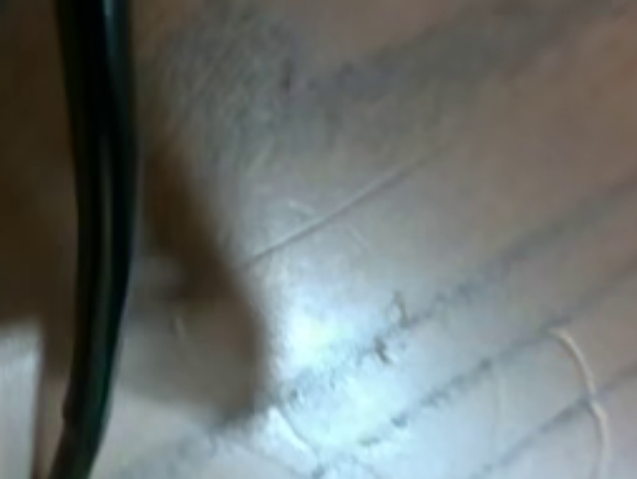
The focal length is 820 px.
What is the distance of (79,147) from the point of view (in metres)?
0.087

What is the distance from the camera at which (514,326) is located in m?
0.118

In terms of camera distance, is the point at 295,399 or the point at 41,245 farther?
the point at 295,399

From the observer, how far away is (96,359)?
3.80 inches

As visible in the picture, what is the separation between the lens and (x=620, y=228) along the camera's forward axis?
11.7 cm

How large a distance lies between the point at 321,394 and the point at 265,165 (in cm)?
3.4

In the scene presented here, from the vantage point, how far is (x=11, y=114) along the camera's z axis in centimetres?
8.3

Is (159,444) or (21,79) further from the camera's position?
(159,444)

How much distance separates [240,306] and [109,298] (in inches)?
0.65

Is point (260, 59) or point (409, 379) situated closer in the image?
point (260, 59)

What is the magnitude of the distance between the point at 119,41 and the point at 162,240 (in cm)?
2.3

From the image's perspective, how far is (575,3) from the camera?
0.335ft

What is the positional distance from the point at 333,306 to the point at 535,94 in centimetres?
3.4

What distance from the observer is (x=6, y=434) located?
0.097 meters

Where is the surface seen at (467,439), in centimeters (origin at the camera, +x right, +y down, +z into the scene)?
(2.0, 2.9, 12.3)

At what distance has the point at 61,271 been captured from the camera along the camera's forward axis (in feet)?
0.299

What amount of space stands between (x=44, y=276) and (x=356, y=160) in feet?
0.127

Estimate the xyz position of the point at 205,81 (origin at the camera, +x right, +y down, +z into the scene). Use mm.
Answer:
(-12, -17, 90)

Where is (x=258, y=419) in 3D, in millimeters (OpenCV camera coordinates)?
(-8, 24, 109)

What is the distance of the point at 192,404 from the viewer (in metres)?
0.105

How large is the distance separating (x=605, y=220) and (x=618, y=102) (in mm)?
15
